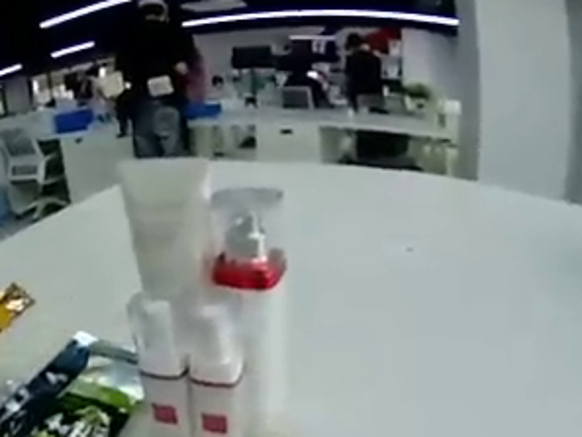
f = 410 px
the point at (42, 112) depth (m)	2.89
depth reading for the green sachet at (61, 418) (m)	0.25
deeper object, the desk at (496, 406) vs the point at (298, 285)	point at (298, 285)
distance the green sachet at (61, 418) to the point at (508, 287) (m)	0.53
